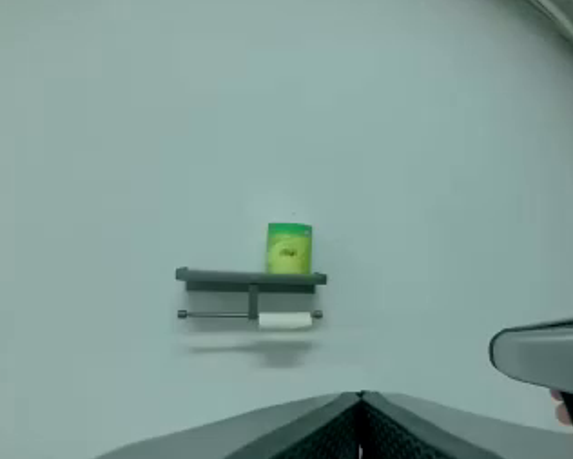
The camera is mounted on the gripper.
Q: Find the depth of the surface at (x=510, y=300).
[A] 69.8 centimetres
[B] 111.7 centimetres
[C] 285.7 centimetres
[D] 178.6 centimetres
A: A
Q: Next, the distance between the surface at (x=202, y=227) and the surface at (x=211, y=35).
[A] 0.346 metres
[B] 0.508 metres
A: B
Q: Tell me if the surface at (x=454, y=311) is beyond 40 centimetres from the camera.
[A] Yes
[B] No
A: A
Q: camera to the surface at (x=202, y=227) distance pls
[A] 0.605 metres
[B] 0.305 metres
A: A
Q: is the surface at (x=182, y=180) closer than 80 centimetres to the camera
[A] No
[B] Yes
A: B
